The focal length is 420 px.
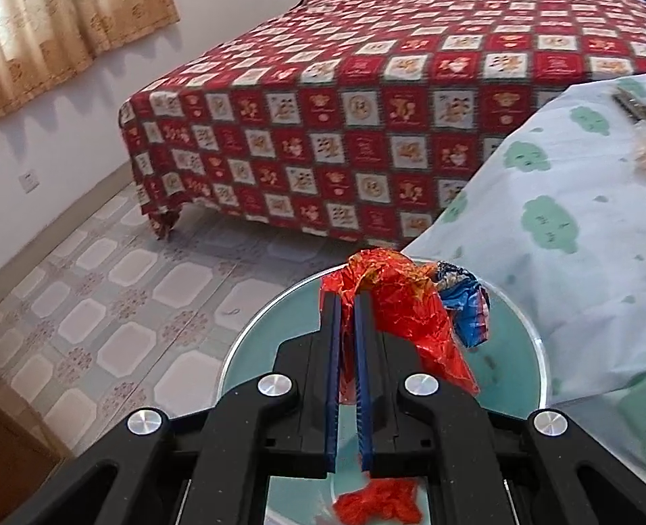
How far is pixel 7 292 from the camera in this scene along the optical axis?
1.57 m

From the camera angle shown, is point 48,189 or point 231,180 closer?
point 231,180

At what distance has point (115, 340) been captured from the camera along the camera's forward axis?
121.2 cm

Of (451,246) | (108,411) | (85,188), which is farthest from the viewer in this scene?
(85,188)

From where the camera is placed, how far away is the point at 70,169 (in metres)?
1.79

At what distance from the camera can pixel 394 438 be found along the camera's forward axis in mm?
73

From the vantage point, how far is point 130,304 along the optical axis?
52.23 inches

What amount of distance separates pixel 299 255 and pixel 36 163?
139.0 centimetres

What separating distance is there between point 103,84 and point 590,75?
2142mm

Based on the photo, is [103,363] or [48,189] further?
[48,189]

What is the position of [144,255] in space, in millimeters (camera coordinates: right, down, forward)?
(-692, -10, 1525)

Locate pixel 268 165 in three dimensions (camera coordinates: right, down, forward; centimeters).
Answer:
(-14.0, -24.6, 103.9)

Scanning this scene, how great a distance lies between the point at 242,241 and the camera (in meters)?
1.44

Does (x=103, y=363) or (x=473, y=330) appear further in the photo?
(x=103, y=363)

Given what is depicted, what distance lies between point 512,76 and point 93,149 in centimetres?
200.3

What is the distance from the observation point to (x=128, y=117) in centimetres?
120.6

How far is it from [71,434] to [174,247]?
2.640 feet

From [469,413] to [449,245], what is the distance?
34.5cm

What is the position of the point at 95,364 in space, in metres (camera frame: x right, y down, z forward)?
(-0.707, 0.340, 1.144)

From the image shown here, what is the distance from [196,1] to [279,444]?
108.73 inches

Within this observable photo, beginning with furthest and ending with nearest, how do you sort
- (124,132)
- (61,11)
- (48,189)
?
(48,189) > (61,11) > (124,132)

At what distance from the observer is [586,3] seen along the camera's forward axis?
908 mm

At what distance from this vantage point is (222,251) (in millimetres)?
1422
